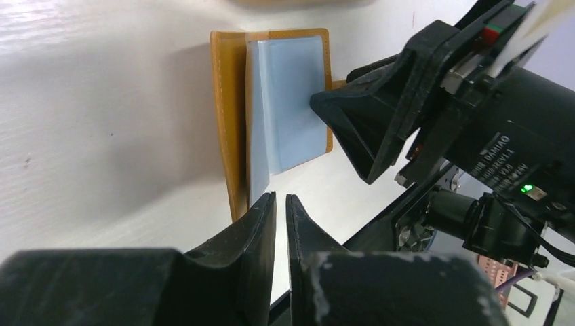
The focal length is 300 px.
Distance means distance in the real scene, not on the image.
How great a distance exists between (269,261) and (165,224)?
9.8cm

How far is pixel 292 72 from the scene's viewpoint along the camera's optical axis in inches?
8.30

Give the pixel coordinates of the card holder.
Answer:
(230, 115)

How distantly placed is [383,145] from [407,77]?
39 millimetres

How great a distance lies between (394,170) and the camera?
14.52 inches

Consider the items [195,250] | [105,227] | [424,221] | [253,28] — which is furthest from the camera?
[424,221]

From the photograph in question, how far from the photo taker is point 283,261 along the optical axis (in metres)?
0.270

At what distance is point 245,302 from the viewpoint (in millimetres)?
64

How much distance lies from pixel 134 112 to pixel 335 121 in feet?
0.417

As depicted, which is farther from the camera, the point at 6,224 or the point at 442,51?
the point at 6,224

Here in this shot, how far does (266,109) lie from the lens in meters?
0.208

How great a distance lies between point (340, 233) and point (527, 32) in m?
0.242

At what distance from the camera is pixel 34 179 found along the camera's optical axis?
137 millimetres

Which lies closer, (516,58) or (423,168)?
(516,58)

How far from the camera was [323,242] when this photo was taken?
3.34 inches

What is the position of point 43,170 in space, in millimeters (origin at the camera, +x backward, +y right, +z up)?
(-139, -118, -2)

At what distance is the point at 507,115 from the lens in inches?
5.23

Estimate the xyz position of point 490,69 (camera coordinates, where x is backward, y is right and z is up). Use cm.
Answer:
(-12.0, 8.2, 4.0)

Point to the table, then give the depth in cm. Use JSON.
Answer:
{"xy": [101, 101], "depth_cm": 14.7}
